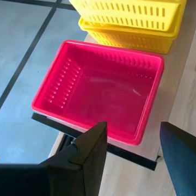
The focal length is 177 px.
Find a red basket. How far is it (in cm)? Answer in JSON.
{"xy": [103, 93], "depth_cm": 28.7}
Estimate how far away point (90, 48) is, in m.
0.26
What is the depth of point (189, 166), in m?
0.07
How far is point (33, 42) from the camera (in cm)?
174.1
